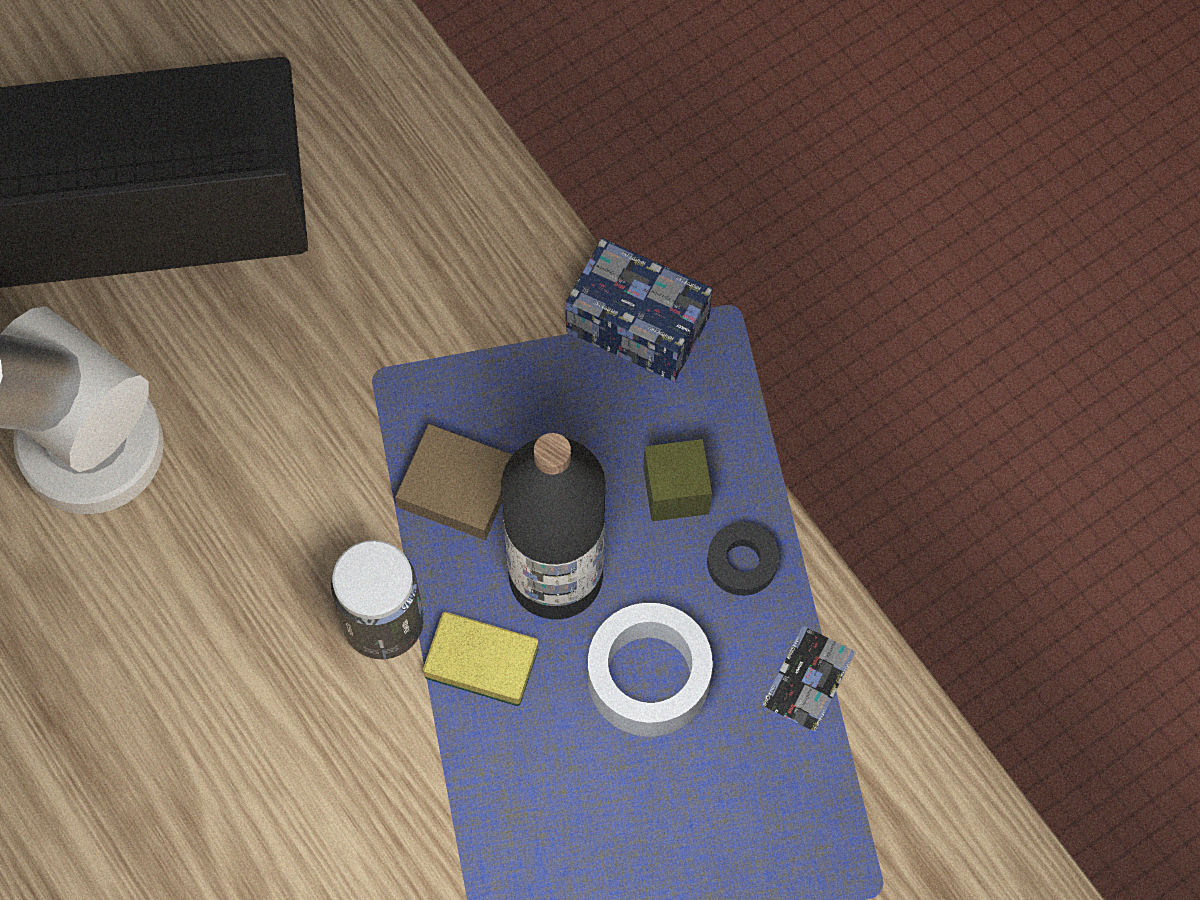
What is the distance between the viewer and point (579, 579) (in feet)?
7.00

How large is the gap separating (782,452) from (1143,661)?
1.639 ft

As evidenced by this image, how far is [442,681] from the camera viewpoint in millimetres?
2189

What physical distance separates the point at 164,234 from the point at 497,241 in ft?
1.07

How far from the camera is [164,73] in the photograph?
7.943 ft

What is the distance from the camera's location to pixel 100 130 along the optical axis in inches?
94.33

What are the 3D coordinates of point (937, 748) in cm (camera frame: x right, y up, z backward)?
(30.6, -27.1, -217.9)

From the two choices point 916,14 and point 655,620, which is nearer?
point 655,620

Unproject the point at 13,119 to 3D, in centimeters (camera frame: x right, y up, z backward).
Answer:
(-58.6, 33.0, -240.0)

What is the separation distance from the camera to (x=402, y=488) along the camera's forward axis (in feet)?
7.34

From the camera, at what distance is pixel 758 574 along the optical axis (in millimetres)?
2220

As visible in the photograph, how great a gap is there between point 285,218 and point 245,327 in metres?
0.13

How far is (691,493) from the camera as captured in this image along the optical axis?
221.1 cm

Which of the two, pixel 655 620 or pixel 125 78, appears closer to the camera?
pixel 655 620

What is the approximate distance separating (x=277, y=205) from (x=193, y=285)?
167 millimetres

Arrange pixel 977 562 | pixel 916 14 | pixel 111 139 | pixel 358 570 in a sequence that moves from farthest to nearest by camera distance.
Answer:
pixel 916 14
pixel 977 562
pixel 111 139
pixel 358 570

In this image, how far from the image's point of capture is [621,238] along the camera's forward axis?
10.055 feet
